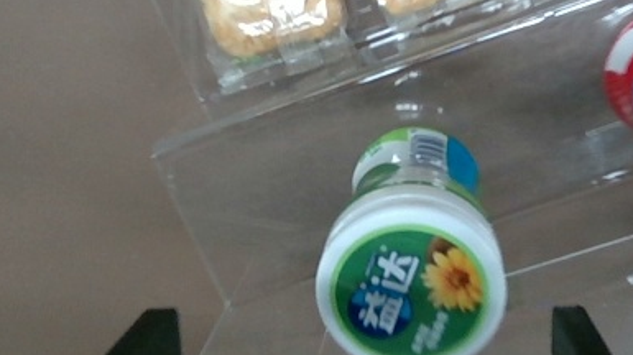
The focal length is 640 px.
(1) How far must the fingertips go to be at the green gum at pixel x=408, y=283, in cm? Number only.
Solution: 2.7
